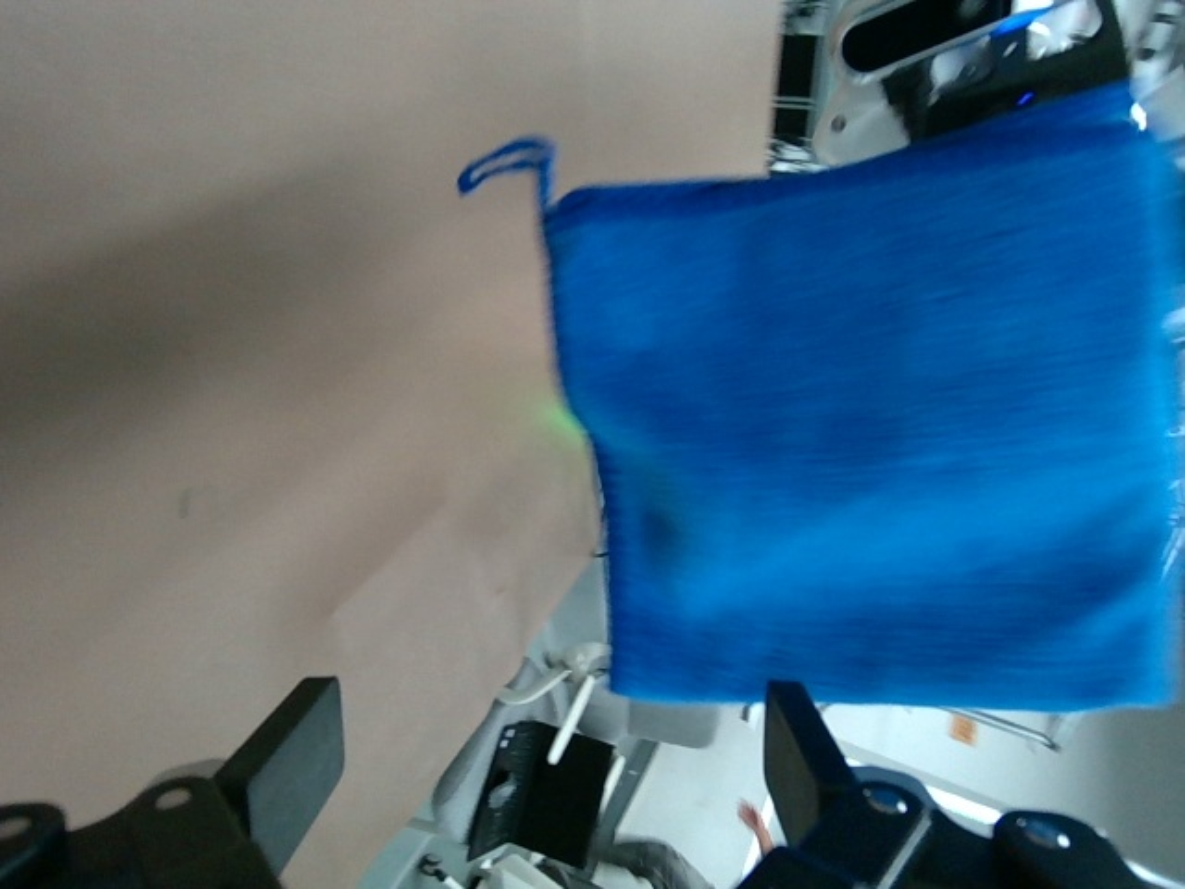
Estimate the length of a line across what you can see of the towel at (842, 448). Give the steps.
Actual span ≈ 10.7 cm
Edges: (817, 174), (865, 700)
Span in the image = sqrt((865 - 817)^2 + (700 - 174)^2) = 528 px
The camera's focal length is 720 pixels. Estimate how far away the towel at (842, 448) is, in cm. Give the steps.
Depth = focal length * actual span / span in the image = 720 * 10.7 / 528 = 14.6 cm
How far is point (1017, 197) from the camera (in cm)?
12.5
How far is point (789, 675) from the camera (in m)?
0.15
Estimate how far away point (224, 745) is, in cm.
54.4
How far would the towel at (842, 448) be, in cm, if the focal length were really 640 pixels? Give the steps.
Depth = focal length * actual span / span in the image = 640 * 10.7 / 528 = 13.0 cm
